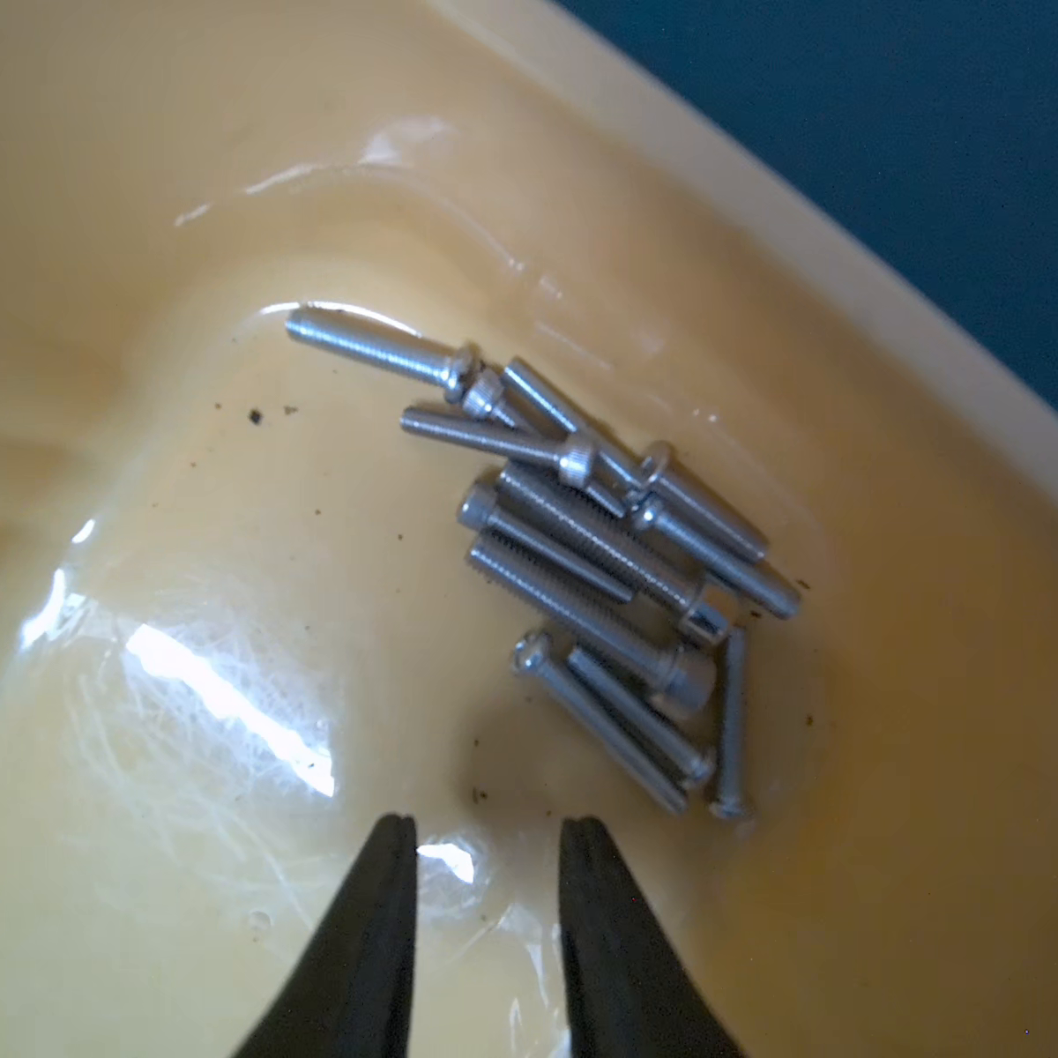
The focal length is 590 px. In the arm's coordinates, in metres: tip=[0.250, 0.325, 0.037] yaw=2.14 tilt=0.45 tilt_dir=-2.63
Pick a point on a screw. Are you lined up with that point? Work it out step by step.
Screw: at (532, 655)
Spot straight below the gripper: (462, 795)
Offset right in the picture ≈ 0.013 m
Offset up in the picture ≈ 0.026 m
Picture right, in the arm's axes = (cos(yaw), sin(yaw)) = (cos(2.14), sin(2.14)) = (-0.539, 0.842)
Picture up, in the arm's axes = (-sin(yaw), cos(yaw)) = (-0.842, -0.539)
Move = offset right · picture right + offset up · picture up = 0.013 · (-0.539, 0.842) + 0.026 · (-0.842, -0.539) = (-0.029, -0.003) m
Target = tip + move = (0.250, 0.325) + (-0.029, -0.003) = (0.221, 0.322) m
Distance to move = √((-0.029)² + (-0.003)²) = 0.029 m
Lined up (within 0.02 m)? 0.029 ≥ 0.02, so no
